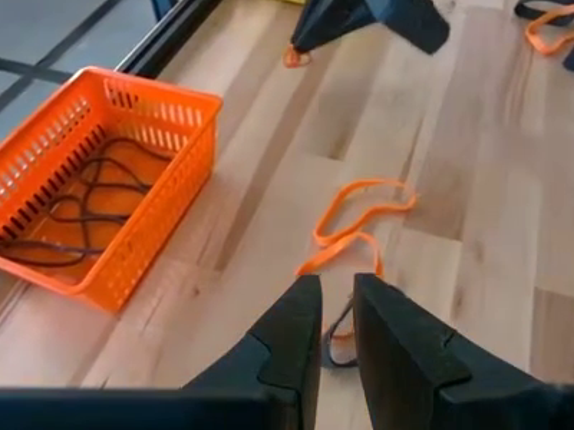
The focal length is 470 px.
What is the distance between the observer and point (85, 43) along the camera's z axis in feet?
6.689

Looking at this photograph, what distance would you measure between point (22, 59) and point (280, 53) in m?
1.993

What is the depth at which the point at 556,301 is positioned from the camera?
0.853 ft

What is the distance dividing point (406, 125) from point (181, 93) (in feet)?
0.554

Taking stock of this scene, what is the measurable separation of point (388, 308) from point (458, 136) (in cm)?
29.2

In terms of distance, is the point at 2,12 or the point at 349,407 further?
the point at 2,12

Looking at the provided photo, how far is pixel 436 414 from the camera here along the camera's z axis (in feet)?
0.191

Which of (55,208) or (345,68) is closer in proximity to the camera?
(55,208)

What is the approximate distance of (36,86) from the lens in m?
1.868

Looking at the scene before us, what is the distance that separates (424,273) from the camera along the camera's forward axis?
277mm

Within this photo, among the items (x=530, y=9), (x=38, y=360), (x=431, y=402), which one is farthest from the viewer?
(x=530, y=9)

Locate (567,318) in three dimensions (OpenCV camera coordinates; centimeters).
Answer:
(15.6, 5.8, 25.3)

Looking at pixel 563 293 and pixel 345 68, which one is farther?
pixel 345 68

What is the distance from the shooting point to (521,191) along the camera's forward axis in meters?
0.309

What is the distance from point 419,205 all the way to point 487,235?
4.6 cm

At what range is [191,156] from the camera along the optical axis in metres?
0.284

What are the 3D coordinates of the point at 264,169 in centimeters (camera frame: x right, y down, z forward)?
(-1.6, -3.2, 33.6)

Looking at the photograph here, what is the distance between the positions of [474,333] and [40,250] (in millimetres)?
267

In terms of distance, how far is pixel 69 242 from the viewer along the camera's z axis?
30.2cm

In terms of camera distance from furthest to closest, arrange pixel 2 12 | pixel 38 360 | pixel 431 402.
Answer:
pixel 2 12
pixel 38 360
pixel 431 402

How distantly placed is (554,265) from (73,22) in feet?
7.830

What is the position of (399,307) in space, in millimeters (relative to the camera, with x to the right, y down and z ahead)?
(21, 17, 85)

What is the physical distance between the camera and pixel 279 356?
66 millimetres
